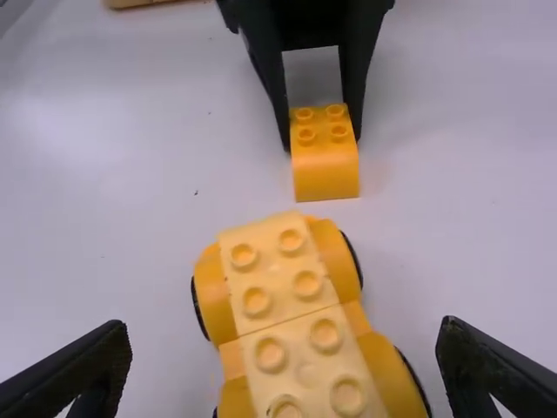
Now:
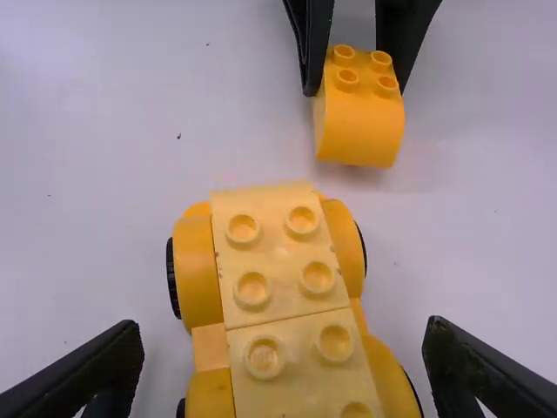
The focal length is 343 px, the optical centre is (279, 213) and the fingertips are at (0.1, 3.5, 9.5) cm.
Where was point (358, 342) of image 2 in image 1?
[345, 329]
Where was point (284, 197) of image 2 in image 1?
[273, 224]
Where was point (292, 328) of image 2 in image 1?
[290, 327]
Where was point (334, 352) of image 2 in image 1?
[328, 342]
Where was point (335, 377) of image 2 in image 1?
[330, 363]
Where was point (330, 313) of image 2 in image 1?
[321, 311]
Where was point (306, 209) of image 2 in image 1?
[292, 230]
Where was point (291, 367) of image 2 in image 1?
[292, 359]
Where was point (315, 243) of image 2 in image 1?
[303, 256]
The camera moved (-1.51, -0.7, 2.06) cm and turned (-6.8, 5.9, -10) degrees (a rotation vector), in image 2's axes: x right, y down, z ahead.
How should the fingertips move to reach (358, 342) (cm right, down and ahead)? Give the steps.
Same point in image 1: (345, 329)
Lens distortion: small
Without the rotation = (345, 329) rotated by (6.8, -5.9, 10) degrees = (291, 290)
Disparity in x = 291 - 358 = -67 px
Pixels from centre = 291 - 279 = 12 px
Depth = (focal length * move right - pixels from centre * move ahead) / disparity = (343 * (-1.51) - 12 * 2.06) / (-67) = (-517.93 - 24.72) / (-67) = -542.65 / (-67) = 8.1 cm
Right of the camera = (x - centre x) * depth / focal length = (358 - 279) * 8.1 / 343 = 1.9 cm
Down from the camera = (y - centre y) * depth / focal length = (342 - 213) * 8.1 / 343 = 3.0 cm
From the fingertips = (right, down, depth) - fingertips = (1.9, 3.0, 8.1) - (0.1, 3.5, 9.5) = (1.8, -0.5, -1.4) cm
Would the fingertips close on that exact spot? yes
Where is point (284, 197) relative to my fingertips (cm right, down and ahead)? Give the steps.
Same point in image 1: (273, 224)
Lens distortion: small
Without the rotation = (273, 224) rotated by (6.8, -5.9, 10) degrees = (239, 179)
Disparity in x = 239 - 284 = -45 px
Pixels from centre = 239 - 279 = -40 px
Depth = (focal length * move right - pixels from centre * move ahead) / disparity = (343 * (-1.51) - (-40) * 2.06) / (-45) = (-517.93 - (-82.4)) / (-45) = -435.53 / (-45) = 9.7 cm
Right of the camera = (x - centre x) * depth / focal length = (284 - 279) * 9.7 / 343 = 0.1 cm
Down from the camera = (y - centre y) * depth / focal length = (197 - 213) * 9.7 / 343 = -0.5 cm
From the fingertips = (right, down, depth) - fingertips = (0.1, -0.5, 9.7) - (0.1, 3.5, 9.5) = (0.0, -4.0, 0.2) cm
Would the fingertips close on that exact spot? no
